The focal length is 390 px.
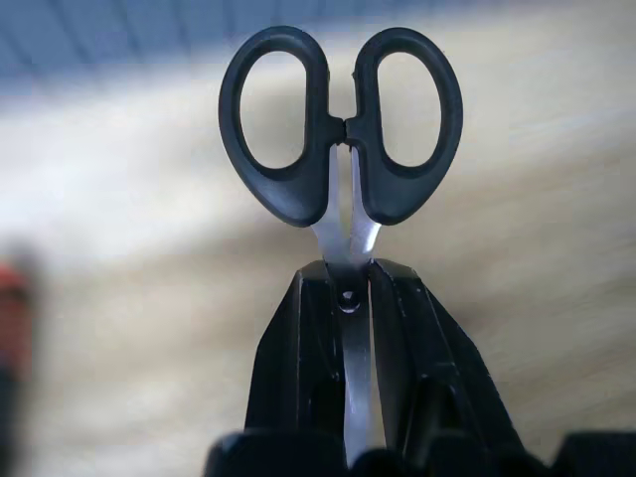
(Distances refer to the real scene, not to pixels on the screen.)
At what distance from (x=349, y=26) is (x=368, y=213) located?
0.486ft

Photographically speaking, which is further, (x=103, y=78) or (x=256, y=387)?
(x=103, y=78)

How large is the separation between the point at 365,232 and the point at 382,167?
0.050 feet

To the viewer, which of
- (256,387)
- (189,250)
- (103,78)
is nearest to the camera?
(256,387)

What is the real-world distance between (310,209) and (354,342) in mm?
34

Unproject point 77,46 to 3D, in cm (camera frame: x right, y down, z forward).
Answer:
(-11.4, -9.3, 18.4)

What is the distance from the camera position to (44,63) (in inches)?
7.24

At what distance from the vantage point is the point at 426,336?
0.232ft

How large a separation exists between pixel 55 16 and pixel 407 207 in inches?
7.31

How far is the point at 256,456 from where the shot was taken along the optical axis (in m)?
0.051

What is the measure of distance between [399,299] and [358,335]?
2.2 cm

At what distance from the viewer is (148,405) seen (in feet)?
0.438

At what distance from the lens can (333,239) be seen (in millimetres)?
93

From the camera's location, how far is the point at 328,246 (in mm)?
93

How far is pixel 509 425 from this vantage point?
0.061 m

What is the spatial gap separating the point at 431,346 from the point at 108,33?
0.665ft

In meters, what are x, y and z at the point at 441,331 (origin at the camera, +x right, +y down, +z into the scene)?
(0.023, 0.017, 0.073)

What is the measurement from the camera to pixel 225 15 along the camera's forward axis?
0.626 feet

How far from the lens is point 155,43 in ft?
0.627

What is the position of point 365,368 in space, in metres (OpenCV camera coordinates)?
(0.012, 0.031, 0.097)

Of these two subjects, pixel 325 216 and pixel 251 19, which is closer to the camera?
pixel 325 216

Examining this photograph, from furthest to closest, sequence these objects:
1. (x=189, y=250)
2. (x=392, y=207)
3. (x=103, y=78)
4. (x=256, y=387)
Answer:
(x=103, y=78) > (x=189, y=250) > (x=392, y=207) > (x=256, y=387)
